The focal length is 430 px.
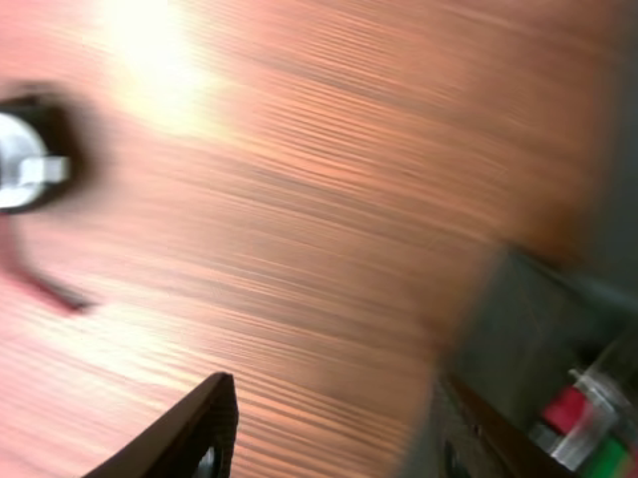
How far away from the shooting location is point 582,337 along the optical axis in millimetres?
239

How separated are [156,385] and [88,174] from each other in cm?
13.0

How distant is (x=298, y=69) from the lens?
0.729 ft

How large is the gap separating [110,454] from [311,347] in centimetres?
15.2

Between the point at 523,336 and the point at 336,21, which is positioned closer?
the point at 336,21

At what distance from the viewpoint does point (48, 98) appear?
0.235 meters

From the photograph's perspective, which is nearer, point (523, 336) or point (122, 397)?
point (523, 336)

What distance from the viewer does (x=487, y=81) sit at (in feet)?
0.708

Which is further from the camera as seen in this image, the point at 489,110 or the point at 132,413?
the point at 132,413

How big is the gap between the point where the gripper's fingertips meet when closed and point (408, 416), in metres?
0.186

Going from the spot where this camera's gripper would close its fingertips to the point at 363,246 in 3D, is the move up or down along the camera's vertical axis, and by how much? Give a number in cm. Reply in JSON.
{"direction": "up", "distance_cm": 3.0}

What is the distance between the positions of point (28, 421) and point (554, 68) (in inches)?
14.60

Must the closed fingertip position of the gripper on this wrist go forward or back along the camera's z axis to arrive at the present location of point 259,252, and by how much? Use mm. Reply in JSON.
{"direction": "forward", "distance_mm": 148}

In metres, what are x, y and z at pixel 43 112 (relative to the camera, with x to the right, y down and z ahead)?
(-0.148, -0.068, 0.236)

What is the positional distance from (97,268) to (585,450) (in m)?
0.311

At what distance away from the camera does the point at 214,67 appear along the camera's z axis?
0.225 meters

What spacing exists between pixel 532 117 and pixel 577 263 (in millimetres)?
84

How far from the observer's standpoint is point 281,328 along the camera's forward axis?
0.252 m

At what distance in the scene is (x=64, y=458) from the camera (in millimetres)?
284

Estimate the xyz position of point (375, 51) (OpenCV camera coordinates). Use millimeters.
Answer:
(29, -95, 217)

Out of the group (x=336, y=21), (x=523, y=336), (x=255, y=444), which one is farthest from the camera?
(x=255, y=444)

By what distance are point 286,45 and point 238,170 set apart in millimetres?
69

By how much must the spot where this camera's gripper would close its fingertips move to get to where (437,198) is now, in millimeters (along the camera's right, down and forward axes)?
(61, -56, 135)

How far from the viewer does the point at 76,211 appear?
24.7cm

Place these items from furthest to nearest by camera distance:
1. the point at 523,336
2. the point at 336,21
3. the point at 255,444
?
the point at 255,444 > the point at 523,336 > the point at 336,21

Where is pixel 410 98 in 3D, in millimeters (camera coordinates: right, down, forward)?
(47, -72, 220)

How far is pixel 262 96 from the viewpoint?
0.742 feet
